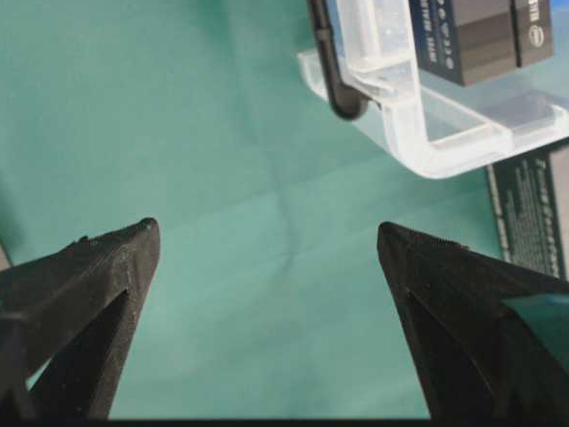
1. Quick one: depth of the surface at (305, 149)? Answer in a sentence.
The range from the camera to the surface at (305, 149) is 44.1 centimetres.
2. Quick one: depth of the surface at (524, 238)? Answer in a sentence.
The range from the camera to the surface at (524, 238) is 47.4 centimetres.
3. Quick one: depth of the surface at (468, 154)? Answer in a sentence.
The range from the camera to the surface at (468, 154) is 28.6 centimetres.
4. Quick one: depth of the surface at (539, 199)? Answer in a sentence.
The range from the camera to the surface at (539, 199) is 42.7 centimetres.
